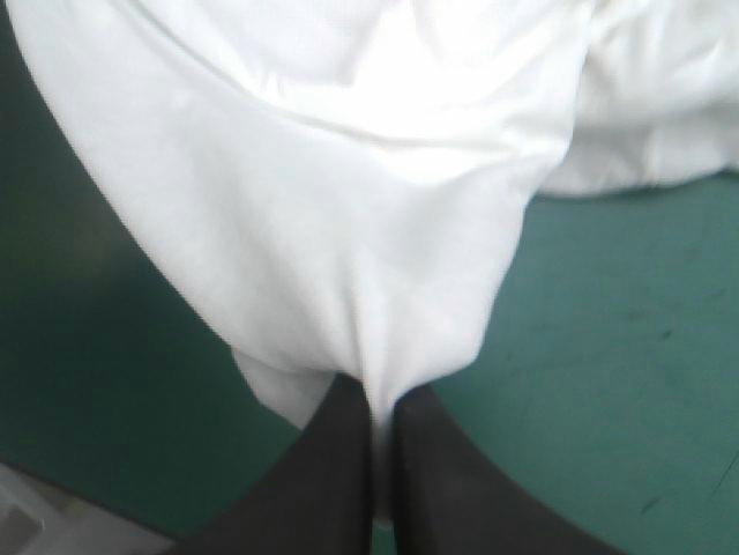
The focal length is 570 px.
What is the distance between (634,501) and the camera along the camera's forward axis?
11.16 inches

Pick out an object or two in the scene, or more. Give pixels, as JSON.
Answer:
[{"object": "T-shirt", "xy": [348, 172]}]

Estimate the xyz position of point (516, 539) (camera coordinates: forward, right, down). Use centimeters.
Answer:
(6.1, 1.6, 3.0)

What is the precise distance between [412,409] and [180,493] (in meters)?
0.25

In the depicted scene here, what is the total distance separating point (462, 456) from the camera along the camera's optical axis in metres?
0.08

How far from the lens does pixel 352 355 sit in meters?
0.12

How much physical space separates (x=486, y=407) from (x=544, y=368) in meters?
0.04

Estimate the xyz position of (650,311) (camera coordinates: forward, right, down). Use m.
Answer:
(0.291, 0.143, 0.031)

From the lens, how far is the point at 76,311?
0.31 metres

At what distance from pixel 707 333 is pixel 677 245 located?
4.6cm

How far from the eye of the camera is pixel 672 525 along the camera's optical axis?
0.922 feet

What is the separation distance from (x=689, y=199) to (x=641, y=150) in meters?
0.04

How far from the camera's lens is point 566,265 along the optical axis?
29.7cm

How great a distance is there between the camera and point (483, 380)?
29.3 cm

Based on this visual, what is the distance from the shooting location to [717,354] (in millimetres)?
288
